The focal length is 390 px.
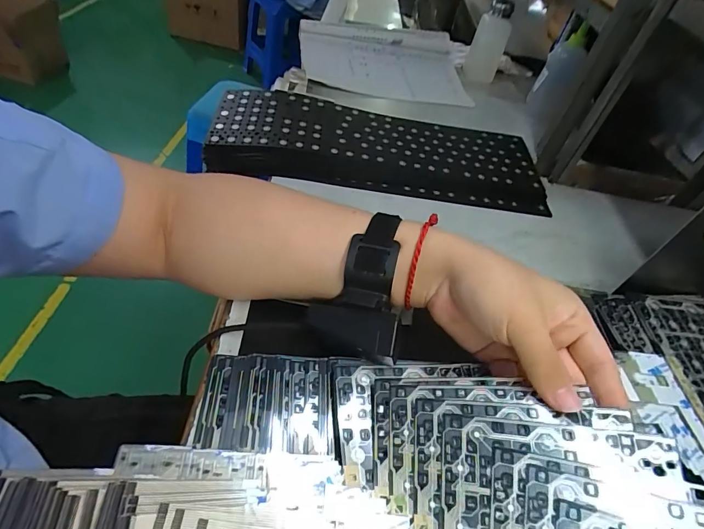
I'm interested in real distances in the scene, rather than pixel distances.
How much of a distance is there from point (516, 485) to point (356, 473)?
89 millimetres

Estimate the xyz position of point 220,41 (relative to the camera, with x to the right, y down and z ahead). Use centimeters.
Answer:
(-72.7, -123.1, 218.0)

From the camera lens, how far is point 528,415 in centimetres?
23.7

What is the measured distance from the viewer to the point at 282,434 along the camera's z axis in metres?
0.248

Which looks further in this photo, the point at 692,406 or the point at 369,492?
the point at 692,406

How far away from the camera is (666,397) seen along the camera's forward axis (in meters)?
0.301

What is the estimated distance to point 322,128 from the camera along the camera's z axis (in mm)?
496

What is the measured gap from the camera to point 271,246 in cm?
30.6

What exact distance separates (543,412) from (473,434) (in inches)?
1.73

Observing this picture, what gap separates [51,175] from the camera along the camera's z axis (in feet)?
0.765

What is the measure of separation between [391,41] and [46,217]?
2.352ft

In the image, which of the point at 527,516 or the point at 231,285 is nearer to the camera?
the point at 527,516

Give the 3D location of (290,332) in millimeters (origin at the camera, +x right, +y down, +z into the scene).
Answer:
(-47, 52, 302)

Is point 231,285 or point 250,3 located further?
point 250,3

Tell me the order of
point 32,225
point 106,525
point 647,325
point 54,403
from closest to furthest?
point 106,525, point 32,225, point 647,325, point 54,403

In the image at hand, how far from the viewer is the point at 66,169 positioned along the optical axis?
0.240 metres

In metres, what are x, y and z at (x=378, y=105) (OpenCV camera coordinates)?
(0.043, -0.256, 0.636)

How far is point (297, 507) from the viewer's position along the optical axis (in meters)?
0.209

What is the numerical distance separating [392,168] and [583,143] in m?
0.272

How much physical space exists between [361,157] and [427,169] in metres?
0.087

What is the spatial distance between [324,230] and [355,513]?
0.595 feet

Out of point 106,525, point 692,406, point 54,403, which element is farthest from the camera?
point 54,403

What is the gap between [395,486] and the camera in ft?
0.749
